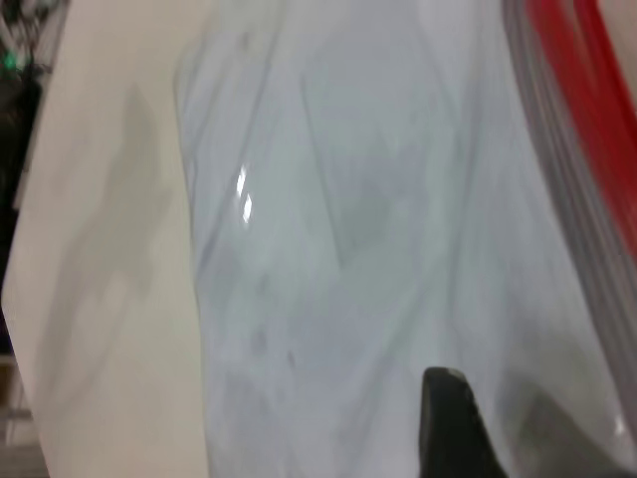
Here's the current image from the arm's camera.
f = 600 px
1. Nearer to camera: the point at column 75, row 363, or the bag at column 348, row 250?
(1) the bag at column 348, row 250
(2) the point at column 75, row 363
(1) the bag at column 348, row 250
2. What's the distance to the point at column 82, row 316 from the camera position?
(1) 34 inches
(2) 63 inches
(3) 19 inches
(3) 19 inches
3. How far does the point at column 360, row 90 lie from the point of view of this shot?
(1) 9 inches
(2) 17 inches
(1) 9 inches
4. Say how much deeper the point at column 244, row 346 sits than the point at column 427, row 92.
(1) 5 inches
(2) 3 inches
(2) 3 inches
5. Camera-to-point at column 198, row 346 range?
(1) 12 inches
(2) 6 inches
(1) 12 inches
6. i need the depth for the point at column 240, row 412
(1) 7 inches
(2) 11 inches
(2) 11 inches
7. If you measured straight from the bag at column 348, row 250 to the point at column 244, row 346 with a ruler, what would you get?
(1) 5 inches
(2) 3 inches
(2) 3 inches
